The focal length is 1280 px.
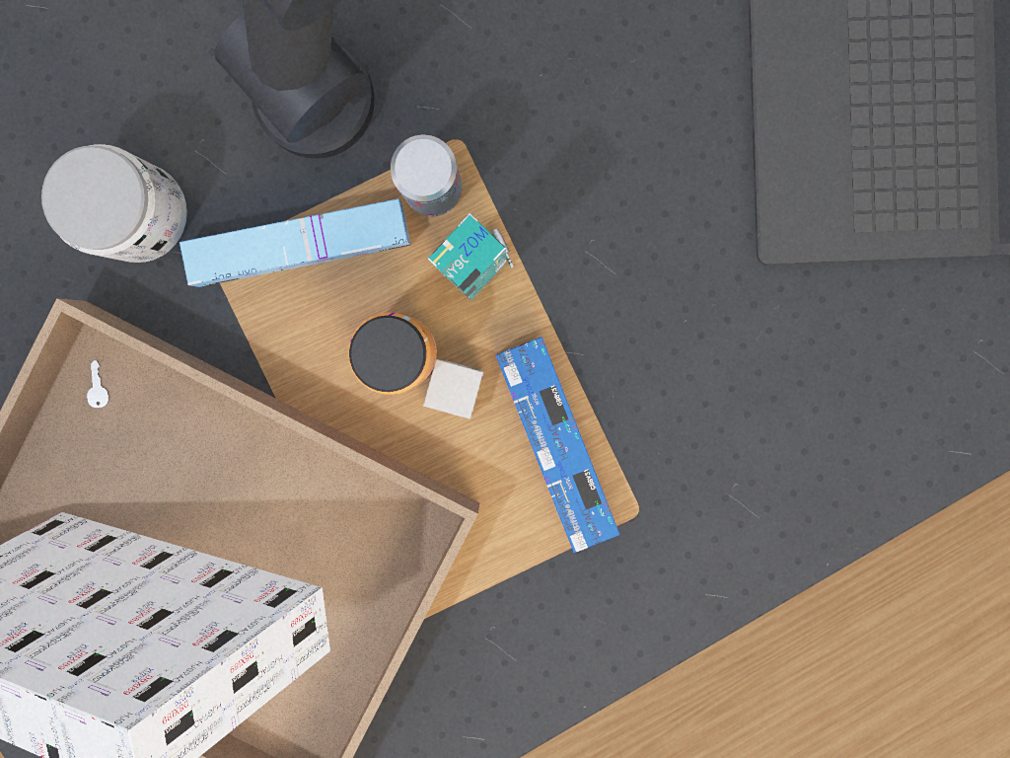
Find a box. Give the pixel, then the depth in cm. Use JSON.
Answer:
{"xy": [557, 444], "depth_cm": 112.2}

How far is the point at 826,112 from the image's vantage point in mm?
1140

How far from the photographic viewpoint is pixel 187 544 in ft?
3.807

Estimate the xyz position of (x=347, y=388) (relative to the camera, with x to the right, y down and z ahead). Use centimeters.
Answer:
(-14.2, 0.8, 115.9)

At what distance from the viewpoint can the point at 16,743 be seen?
91.9 centimetres

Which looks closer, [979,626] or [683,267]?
[683,267]

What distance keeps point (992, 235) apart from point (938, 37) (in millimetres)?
183

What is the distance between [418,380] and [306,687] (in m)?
0.319

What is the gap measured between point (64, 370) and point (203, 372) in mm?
156

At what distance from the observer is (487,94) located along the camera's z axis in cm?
115.1

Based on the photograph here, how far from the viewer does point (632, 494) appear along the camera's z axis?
1162 mm

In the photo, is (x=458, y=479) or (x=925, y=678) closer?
(x=458, y=479)

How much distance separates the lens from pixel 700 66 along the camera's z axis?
3.774 ft

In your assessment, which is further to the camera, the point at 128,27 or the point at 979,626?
the point at 979,626

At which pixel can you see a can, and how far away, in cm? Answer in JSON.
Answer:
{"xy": [426, 175], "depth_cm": 101.9}

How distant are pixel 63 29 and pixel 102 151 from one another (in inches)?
7.77

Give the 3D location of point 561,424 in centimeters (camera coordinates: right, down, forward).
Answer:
(5.0, 4.0, 112.1)

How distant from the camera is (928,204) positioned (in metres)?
1.141

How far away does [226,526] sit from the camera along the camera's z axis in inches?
45.66
